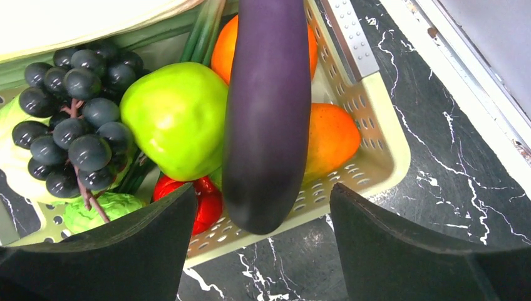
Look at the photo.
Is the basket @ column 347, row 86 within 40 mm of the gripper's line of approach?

No

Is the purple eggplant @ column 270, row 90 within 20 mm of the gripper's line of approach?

No

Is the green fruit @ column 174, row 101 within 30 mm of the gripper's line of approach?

No

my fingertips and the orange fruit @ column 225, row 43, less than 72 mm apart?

No

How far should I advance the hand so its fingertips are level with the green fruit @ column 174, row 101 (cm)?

4.1 cm or so.

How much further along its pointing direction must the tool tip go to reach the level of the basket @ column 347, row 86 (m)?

About 0.068 m.

